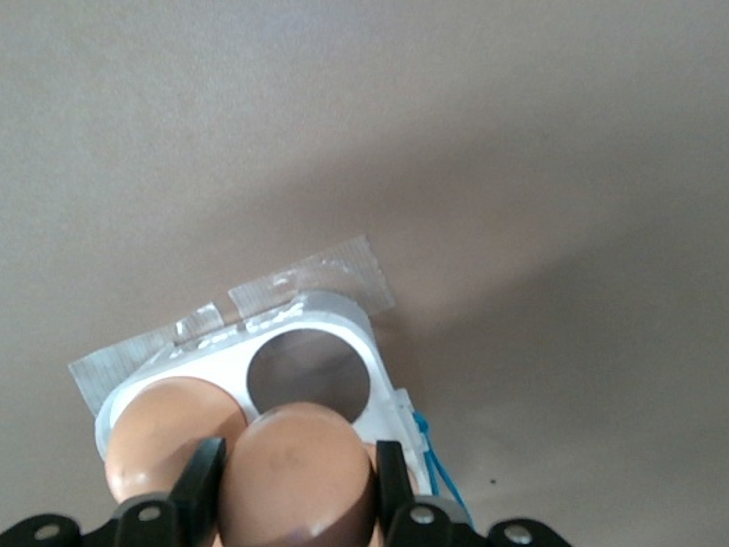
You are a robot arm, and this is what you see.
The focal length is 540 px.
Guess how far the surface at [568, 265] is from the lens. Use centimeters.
Somewhere near 20.4 centimeters.

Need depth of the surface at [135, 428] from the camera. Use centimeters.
15.9 centimeters from the camera.

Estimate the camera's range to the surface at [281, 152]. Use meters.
0.192 meters from the camera.

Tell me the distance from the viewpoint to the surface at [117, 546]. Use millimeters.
I'd estimate 104 millimeters.

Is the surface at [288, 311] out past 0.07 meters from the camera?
yes

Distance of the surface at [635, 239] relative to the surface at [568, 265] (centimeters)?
Roughly 2.6 centimeters in a straight line.

